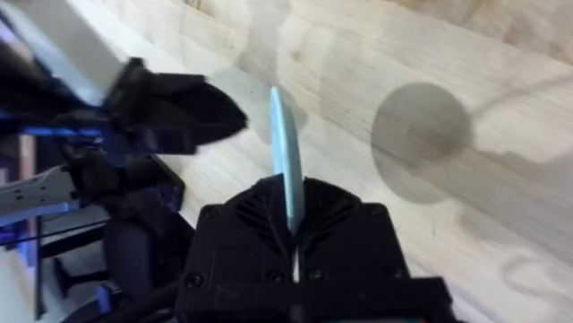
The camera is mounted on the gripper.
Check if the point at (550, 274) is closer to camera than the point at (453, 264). yes
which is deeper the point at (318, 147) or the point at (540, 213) the point at (318, 147)
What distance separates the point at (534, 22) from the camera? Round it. 10 inches
